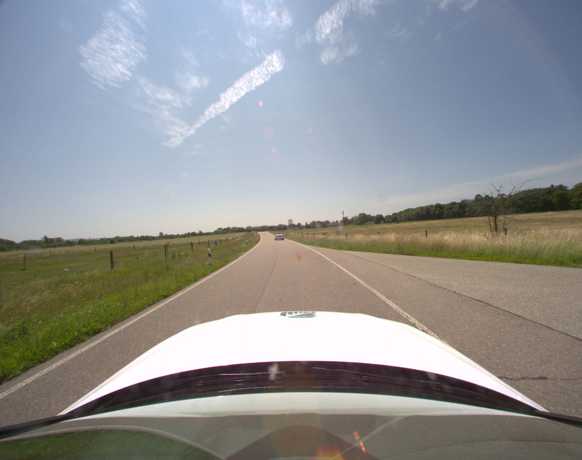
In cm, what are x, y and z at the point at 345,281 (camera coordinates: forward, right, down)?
(623, 144, 149)

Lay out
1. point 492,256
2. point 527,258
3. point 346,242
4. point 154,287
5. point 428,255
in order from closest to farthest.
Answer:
point 154,287
point 527,258
point 492,256
point 428,255
point 346,242

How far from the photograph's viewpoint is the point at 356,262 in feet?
33.1

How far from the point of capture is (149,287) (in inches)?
256

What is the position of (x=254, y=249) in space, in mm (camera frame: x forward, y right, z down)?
(22998, -4251, 2164)

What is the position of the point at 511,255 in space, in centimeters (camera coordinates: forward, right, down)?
(874, 868, 108)

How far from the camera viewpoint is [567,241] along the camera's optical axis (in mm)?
8367

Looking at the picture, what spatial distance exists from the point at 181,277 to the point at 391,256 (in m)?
10.3

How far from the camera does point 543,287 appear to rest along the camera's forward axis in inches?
204

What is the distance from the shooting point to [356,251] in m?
15.5

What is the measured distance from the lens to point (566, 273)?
20.3ft

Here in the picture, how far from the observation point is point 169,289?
662 cm

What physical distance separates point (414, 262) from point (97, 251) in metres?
62.6

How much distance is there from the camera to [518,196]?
34.8 ft

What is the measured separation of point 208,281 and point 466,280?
26.5ft

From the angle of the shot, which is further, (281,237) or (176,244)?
(176,244)

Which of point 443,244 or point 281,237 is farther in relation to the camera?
point 281,237

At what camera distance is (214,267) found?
35.5ft

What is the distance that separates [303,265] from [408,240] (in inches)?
296

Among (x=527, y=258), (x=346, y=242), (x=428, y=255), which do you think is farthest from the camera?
(x=346, y=242)

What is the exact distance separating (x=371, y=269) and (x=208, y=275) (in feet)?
22.4

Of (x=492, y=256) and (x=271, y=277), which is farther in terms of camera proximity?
(x=492, y=256)

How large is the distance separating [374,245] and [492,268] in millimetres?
7784
